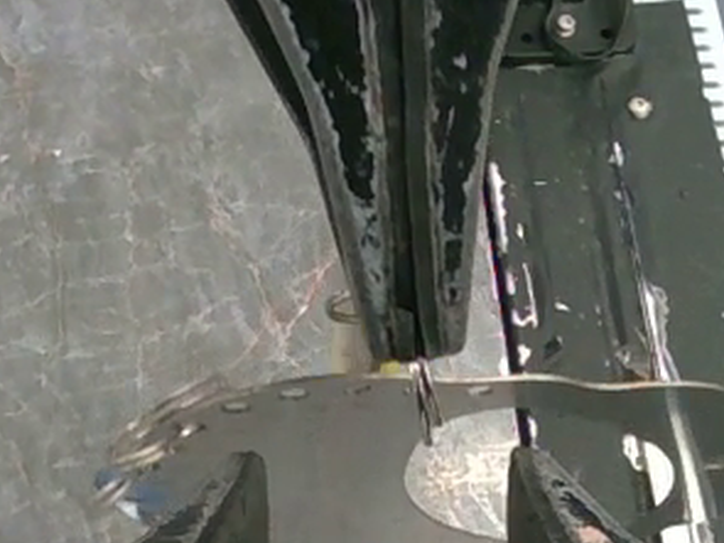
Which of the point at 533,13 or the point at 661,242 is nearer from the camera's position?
the point at 661,242

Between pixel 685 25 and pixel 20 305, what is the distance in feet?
1.129

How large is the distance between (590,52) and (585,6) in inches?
1.00

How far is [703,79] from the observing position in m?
0.518

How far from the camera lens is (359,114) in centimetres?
10.5

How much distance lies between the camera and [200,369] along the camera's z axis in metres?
0.454

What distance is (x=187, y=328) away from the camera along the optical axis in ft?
1.514

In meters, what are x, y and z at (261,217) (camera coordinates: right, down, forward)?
(-0.045, -0.024, 0.484)

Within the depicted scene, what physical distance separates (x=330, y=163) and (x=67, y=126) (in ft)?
1.369

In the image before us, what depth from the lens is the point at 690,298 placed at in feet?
1.542

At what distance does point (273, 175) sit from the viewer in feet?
1.618

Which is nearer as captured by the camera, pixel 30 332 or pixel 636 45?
pixel 30 332

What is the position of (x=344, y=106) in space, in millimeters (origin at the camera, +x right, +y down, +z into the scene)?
(-2, -16, 104)

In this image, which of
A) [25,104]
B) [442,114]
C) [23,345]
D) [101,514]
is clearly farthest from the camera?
[25,104]

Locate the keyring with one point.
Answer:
(322, 426)

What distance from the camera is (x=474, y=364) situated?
0.457 m

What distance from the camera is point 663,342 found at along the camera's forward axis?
0.460 meters

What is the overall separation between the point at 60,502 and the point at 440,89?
0.367 m
